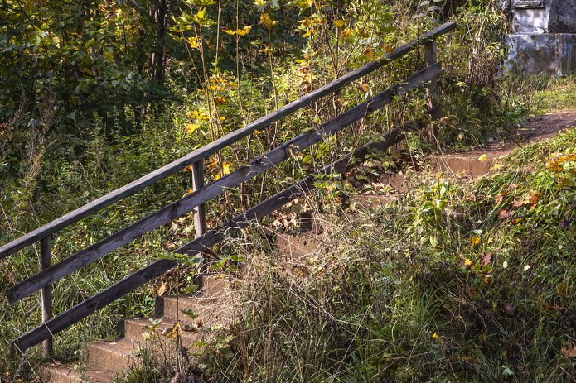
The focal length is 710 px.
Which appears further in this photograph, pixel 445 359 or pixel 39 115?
pixel 39 115

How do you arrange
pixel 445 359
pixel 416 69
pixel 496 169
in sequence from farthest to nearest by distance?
pixel 416 69, pixel 496 169, pixel 445 359

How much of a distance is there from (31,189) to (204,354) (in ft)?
9.71

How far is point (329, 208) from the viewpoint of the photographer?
4995mm

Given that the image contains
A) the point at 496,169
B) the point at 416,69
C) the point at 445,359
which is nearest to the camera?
the point at 445,359

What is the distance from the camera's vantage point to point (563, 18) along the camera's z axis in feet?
36.9

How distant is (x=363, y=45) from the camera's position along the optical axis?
20.8 feet

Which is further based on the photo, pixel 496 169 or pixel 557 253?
pixel 496 169

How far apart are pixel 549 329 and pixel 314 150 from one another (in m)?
2.75

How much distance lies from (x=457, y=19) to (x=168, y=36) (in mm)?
3305

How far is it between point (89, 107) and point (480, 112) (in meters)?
4.19

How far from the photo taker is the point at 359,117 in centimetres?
608

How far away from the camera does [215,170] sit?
625cm

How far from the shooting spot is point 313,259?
14.9ft

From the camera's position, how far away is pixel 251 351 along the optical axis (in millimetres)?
4269

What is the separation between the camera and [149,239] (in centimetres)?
628

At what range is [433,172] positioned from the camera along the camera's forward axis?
5.85m

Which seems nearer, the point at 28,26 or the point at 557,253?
the point at 557,253

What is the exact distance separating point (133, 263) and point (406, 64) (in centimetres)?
314

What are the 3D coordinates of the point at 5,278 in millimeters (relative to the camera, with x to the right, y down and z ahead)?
(-2371, 726, 6145)

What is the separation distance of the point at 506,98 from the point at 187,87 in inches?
134

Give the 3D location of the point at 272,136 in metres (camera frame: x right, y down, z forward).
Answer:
(-0.14, -0.49, 6.42)

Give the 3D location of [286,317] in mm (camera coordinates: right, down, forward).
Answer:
(-7, 747, 4292)
